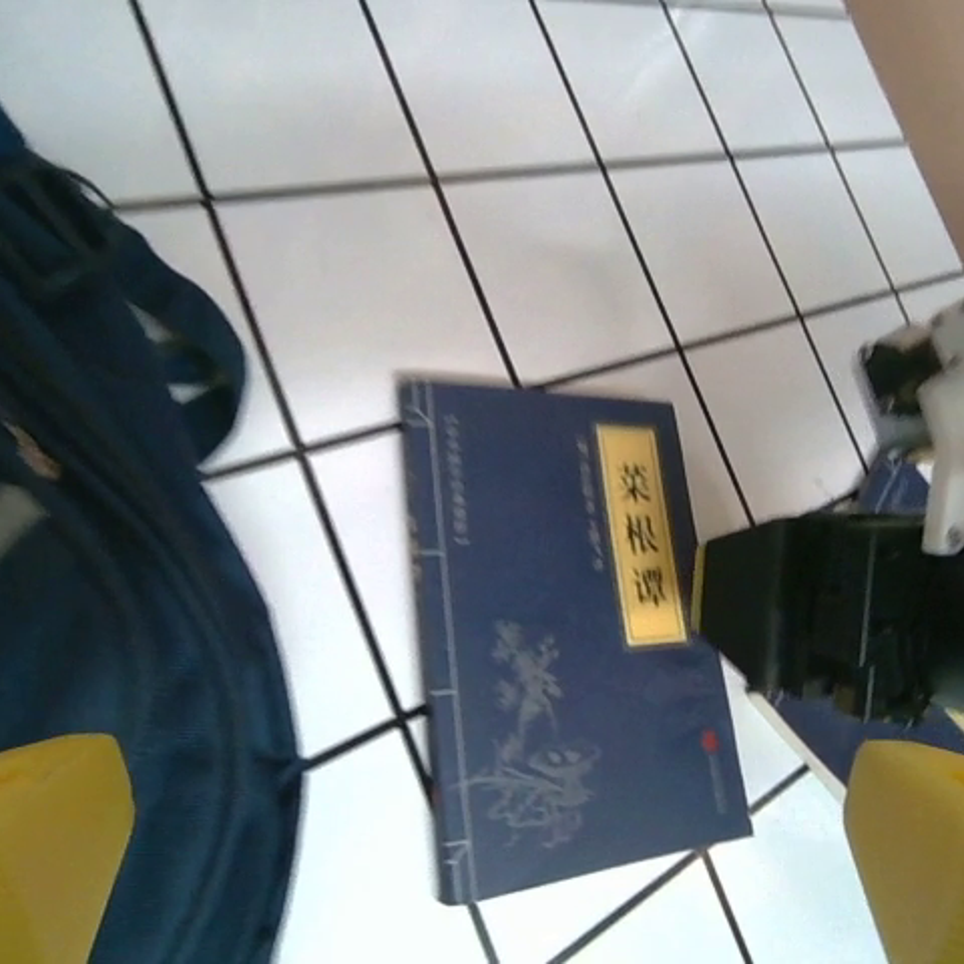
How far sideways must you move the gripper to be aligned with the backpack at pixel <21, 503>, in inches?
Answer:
Estimate: 4.1 inches left.
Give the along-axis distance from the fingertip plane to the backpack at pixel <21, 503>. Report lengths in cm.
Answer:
About 8.6 centimeters along the axis.
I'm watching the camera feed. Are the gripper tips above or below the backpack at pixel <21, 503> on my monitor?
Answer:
In the picture, the gripper tips are below the backpack at pixel <21, 503>.
